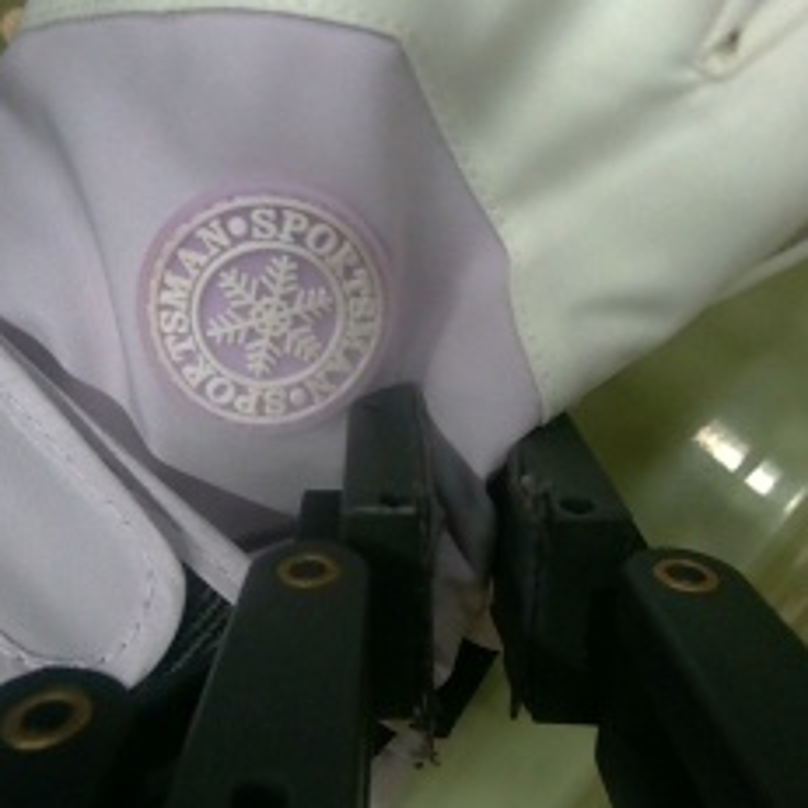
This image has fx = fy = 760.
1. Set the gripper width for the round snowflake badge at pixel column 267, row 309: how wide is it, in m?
Approximately 0.029 m.
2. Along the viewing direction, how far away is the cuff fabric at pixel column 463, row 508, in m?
Approximately 0.096 m.
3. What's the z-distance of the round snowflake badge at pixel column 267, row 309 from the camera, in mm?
Approximately 92 mm.
